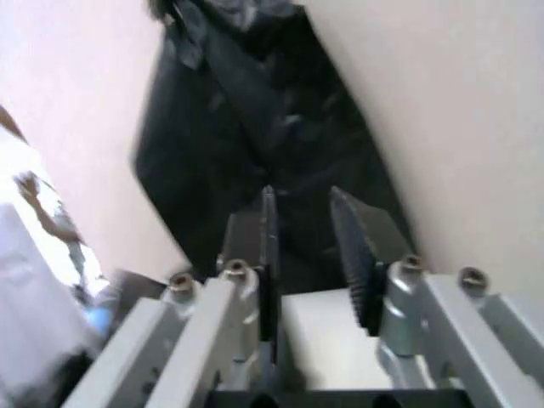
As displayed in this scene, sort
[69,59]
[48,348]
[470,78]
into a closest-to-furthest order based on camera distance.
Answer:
[470,78]
[69,59]
[48,348]

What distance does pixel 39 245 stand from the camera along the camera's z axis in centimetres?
117.7

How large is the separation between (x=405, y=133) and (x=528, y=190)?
0.438 feet

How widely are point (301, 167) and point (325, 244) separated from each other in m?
0.092

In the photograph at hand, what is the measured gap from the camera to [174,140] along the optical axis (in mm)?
397

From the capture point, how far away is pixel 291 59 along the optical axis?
1.036 ft

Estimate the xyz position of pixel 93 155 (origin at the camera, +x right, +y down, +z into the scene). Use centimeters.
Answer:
(-37.7, -8.2, 58.8)

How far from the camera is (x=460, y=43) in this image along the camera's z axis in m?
0.288

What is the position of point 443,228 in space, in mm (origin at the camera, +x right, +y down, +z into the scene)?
(218, 20, 345)

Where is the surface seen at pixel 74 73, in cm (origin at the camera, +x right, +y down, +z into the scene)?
(-38.6, -19.7, 53.9)

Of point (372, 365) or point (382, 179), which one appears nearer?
point (382, 179)

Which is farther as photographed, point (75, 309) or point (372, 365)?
point (75, 309)

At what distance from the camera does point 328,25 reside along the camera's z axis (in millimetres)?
338

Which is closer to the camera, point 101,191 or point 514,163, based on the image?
point 514,163

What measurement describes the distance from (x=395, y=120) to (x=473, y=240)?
14.5cm

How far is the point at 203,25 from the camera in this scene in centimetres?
36.2

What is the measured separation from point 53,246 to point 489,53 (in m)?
1.459

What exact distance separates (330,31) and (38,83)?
63.0cm

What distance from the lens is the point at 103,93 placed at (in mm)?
524

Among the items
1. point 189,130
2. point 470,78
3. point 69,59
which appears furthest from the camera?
point 69,59

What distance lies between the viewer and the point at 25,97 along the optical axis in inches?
24.60

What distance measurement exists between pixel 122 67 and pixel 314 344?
1.626 ft

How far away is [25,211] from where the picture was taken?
3.773 ft
